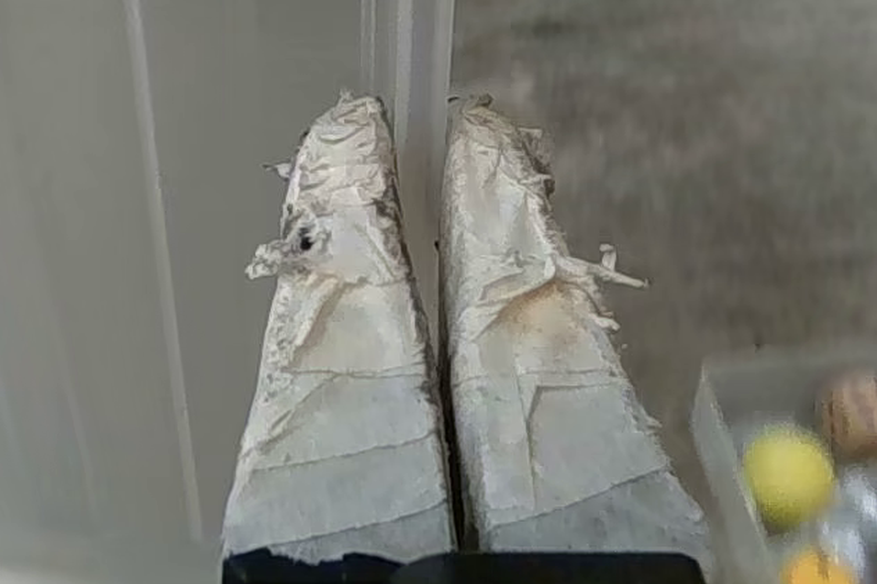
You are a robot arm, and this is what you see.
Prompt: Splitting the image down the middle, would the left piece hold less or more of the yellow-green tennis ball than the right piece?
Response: less

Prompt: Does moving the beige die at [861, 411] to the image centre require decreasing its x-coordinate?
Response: yes

